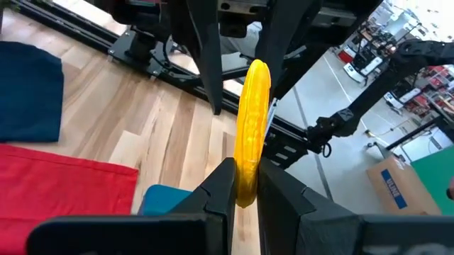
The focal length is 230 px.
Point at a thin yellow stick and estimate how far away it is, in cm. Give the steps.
Position in the image: (254, 120)
Opposite edges: (241, 207), (259, 60)
Apparent size = sqrt((259 - 241)^2 + (207 - 60)^2) = 148 px
True size ≈ 6.8 cm
Depth = focal length * true size / apparent size = 230 * 6.8 / 148 = 10.6 cm
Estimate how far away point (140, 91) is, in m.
0.545
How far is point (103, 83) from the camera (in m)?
0.501
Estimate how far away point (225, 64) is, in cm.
61.9
